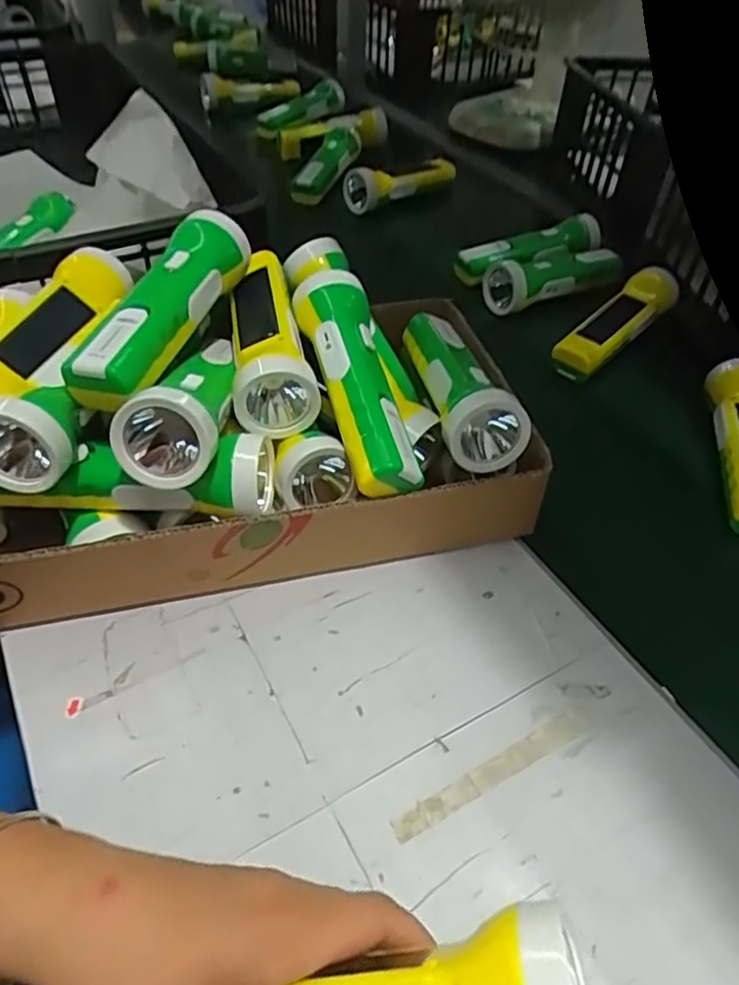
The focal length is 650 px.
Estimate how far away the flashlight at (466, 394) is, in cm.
46.4
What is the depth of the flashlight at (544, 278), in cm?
68.3
